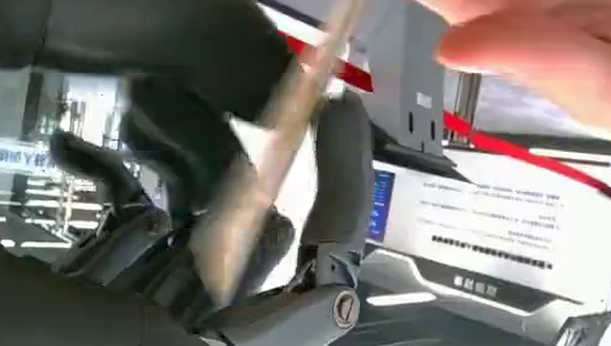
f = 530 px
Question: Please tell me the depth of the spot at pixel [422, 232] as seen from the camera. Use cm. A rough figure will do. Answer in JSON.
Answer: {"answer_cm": 843}

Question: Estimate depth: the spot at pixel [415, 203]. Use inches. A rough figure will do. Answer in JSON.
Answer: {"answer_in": 338}

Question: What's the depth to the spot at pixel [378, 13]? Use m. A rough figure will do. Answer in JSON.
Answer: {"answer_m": 1.28}

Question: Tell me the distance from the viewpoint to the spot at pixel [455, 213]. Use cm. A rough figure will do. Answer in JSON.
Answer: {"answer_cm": 805}

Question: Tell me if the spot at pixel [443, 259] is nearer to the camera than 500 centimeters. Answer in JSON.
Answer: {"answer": false}

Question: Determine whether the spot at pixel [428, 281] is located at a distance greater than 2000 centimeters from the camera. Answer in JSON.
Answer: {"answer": false}

